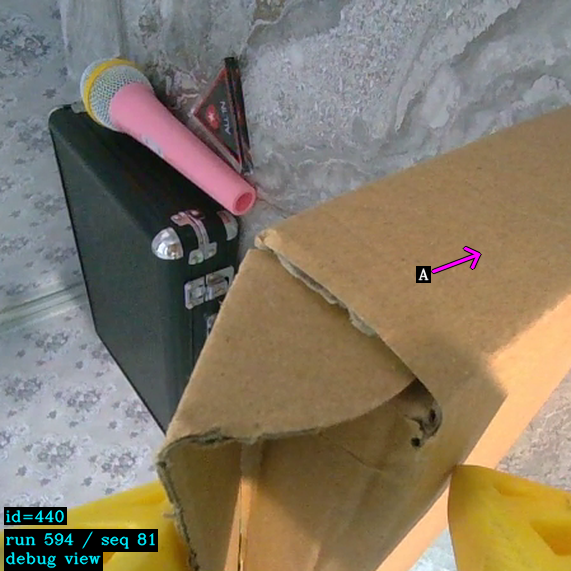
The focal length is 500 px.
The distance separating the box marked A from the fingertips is 2.0 inches.
